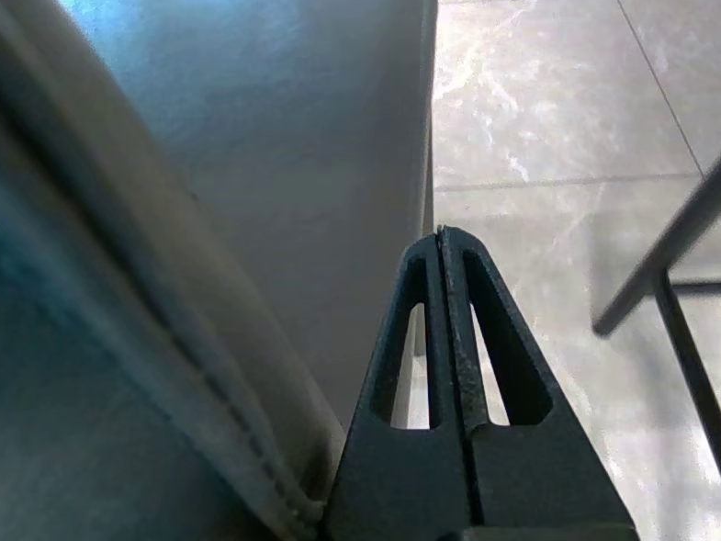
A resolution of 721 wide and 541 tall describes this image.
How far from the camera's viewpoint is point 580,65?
1242mm

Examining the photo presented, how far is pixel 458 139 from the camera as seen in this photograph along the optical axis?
114.2 cm

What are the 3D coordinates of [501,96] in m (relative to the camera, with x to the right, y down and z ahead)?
(0.289, -0.356, 1.206)

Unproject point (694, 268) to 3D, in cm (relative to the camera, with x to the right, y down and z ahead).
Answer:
(53.5, -0.3, 91.9)

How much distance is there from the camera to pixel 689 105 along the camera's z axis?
1.14m

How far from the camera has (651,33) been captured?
1.29 meters

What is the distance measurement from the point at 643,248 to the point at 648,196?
0.12m

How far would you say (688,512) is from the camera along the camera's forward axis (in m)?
0.71

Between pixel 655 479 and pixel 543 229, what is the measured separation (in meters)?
0.43

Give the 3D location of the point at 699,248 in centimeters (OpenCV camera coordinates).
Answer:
(55.6, -3.6, 94.0)

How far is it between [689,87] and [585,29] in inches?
10.93

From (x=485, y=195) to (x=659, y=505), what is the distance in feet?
1.85

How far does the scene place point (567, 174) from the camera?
3.483 feet

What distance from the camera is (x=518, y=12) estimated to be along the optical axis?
4.536 ft

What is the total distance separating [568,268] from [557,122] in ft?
1.17

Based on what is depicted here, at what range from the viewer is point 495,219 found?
3.333 ft

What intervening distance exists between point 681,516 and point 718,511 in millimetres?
47

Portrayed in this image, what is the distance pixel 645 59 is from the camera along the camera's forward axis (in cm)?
123.5

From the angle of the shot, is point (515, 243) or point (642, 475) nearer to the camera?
point (642, 475)
